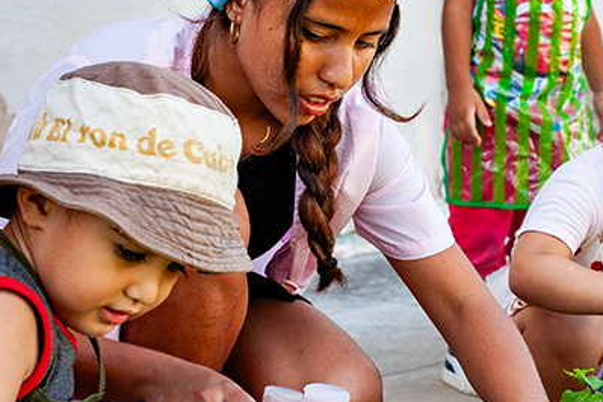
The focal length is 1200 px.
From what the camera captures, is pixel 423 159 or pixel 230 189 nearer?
pixel 230 189

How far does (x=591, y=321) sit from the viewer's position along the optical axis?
9.49 ft

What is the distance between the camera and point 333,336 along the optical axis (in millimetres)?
2612

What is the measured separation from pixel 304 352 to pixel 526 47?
1893mm

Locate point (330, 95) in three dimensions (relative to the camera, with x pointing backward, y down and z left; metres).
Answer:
(-2.12, -0.19, -0.05)

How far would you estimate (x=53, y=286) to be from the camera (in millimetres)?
1730

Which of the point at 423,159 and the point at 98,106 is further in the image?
the point at 423,159

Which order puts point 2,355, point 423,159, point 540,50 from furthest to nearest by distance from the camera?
point 423,159
point 540,50
point 2,355

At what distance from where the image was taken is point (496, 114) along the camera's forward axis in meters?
4.07

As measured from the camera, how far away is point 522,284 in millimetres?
2826

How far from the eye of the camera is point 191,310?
2.33 meters

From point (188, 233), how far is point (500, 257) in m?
2.61

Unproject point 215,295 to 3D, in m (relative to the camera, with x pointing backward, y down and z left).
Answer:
(-2.32, 0.18, 0.16)

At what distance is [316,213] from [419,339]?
209cm

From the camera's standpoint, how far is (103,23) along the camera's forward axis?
511cm

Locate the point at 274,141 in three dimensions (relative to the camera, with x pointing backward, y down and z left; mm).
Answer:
(-2323, -115, 51)

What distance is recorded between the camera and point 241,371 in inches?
103

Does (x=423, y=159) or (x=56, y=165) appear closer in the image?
(x=56, y=165)

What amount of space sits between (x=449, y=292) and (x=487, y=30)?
6.30 ft

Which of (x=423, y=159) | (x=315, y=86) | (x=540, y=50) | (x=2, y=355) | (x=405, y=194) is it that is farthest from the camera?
(x=423, y=159)

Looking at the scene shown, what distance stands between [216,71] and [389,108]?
1.26 ft

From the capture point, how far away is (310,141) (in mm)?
2334

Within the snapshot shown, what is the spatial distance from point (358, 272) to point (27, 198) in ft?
13.1
